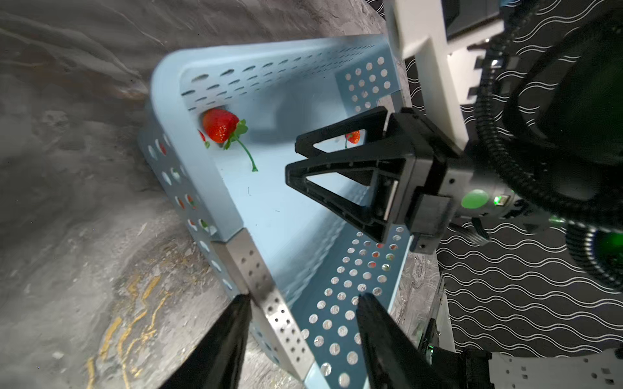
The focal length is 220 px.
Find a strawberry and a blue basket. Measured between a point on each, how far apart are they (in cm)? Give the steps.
Strawberry: pixel (224, 127), depth ≈ 16.5 cm
Blue basket: pixel (329, 87), depth ≈ 30.6 cm
Difference in the image plane ≈ 12.9 cm
Depth difference = 30.6 − 16.5 = 14.1 cm
Straight-line distance = √(difference in the image plane² + depth difference²) = √(12.9² + 14.1²) = 19.1 cm
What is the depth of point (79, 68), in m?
0.12
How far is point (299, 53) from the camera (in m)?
0.14
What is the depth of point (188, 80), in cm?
9.0
